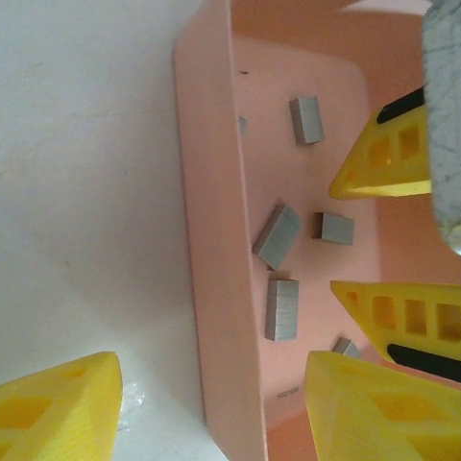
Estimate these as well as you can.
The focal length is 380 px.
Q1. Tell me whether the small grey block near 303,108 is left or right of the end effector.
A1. right

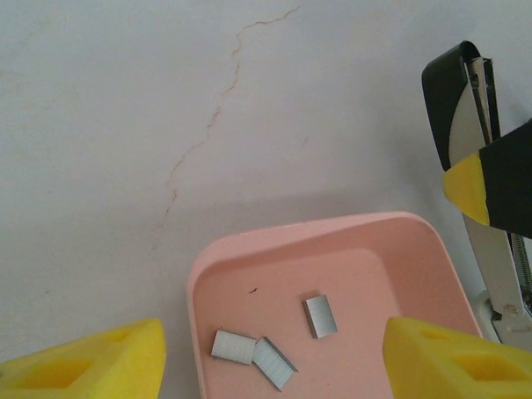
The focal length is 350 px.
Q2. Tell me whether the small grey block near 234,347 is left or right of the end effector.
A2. left

